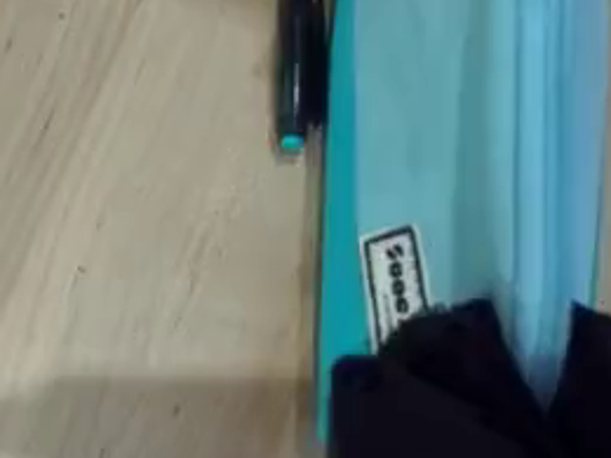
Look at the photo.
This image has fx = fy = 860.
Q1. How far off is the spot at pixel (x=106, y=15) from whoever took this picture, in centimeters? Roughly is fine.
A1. Approx. 29 cm

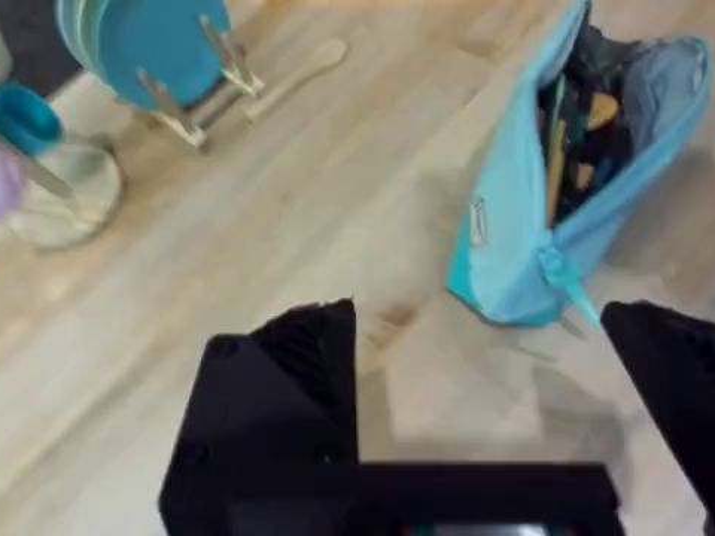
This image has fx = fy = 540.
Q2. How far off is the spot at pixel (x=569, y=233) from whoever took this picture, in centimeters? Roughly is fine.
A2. Approx. 30 cm

